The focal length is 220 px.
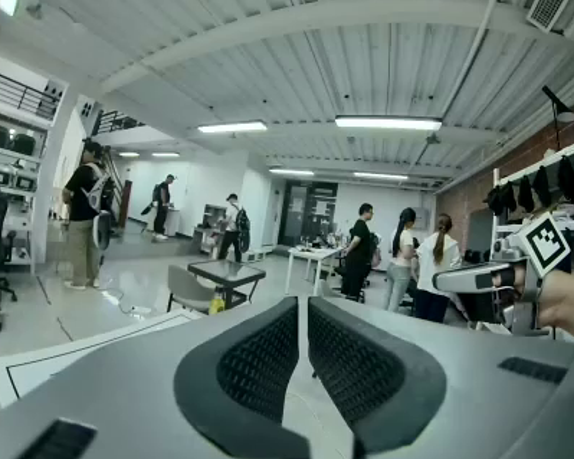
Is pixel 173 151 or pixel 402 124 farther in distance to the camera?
pixel 173 151

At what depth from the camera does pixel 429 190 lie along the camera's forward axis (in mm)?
4912

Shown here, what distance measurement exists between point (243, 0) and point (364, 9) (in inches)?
39.51

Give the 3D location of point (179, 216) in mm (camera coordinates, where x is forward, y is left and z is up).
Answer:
(5590, 2901, 285)

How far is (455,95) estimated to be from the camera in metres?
1.68

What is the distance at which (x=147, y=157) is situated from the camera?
566.2 centimetres

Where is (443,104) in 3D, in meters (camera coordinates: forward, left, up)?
(2.126, -2.059, 1.578)

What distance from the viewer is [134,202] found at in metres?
5.80

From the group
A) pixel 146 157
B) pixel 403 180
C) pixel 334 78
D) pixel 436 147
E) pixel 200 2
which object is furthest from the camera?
pixel 146 157

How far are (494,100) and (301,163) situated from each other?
14.045 feet

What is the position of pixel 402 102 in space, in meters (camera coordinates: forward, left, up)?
(2.344, -1.536, 1.653)

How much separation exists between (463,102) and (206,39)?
312.7cm

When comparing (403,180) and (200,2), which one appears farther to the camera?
(403,180)

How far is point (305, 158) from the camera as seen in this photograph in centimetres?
532.3

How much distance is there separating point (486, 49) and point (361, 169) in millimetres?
3875

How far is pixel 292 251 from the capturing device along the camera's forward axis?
3.89 metres

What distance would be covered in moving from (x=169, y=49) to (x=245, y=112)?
1731mm

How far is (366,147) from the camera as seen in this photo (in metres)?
4.14

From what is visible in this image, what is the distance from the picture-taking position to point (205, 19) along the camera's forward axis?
4.580 ft

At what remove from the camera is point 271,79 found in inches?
92.75

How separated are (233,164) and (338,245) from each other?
10.693 feet

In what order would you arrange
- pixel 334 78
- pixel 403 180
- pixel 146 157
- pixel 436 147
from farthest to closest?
pixel 146 157 → pixel 403 180 → pixel 436 147 → pixel 334 78
